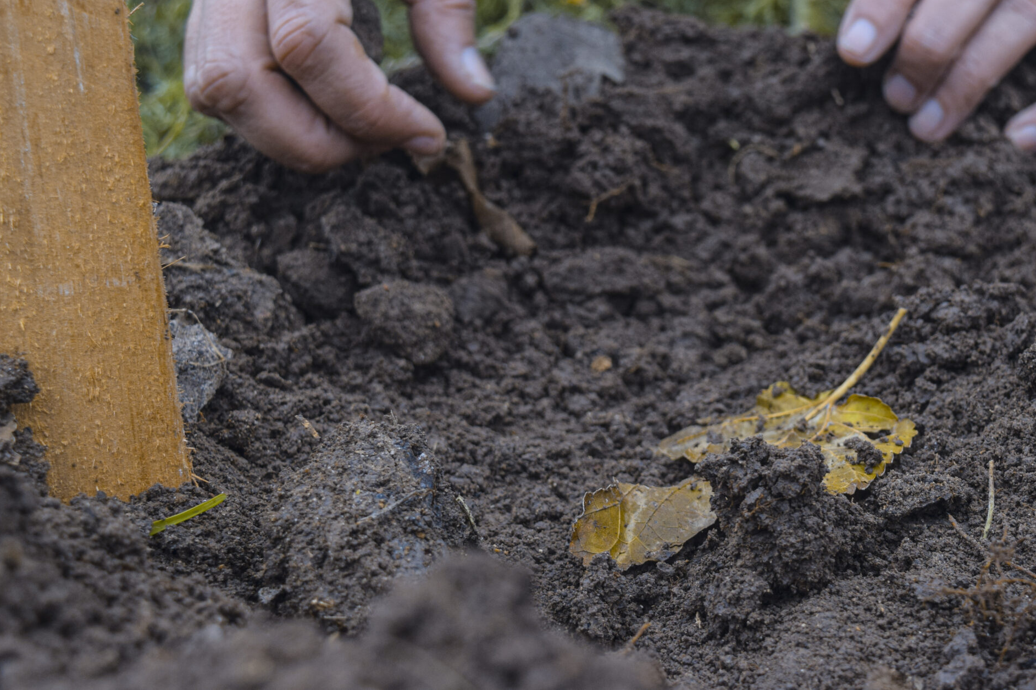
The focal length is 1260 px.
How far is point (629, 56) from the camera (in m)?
0.534
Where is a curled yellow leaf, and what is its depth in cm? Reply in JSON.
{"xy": [807, 420], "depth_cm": 37.7}
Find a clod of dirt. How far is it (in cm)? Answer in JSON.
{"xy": [354, 522], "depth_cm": 31.4}
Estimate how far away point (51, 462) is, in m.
0.316
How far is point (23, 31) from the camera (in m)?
0.303
